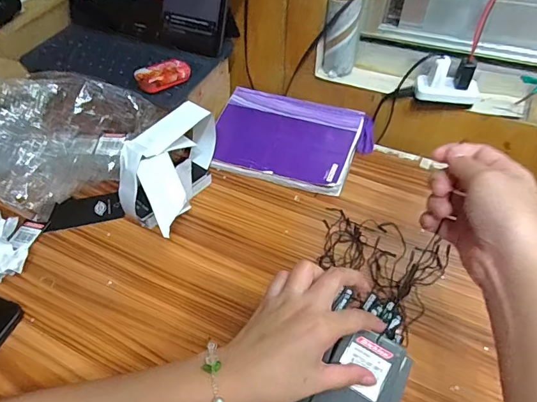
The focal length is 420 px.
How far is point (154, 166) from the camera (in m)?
0.477
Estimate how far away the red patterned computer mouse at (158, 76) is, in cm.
53.3
